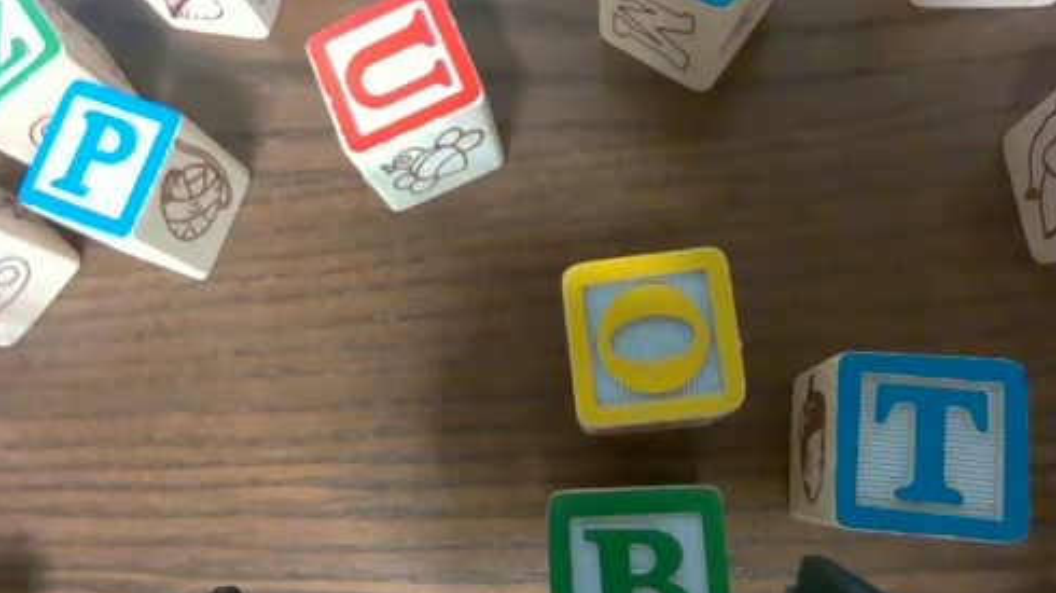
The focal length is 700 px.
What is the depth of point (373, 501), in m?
0.158
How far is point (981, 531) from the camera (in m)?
0.112
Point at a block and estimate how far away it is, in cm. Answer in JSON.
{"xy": [388, 59], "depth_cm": 14.0}
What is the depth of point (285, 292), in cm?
16.9
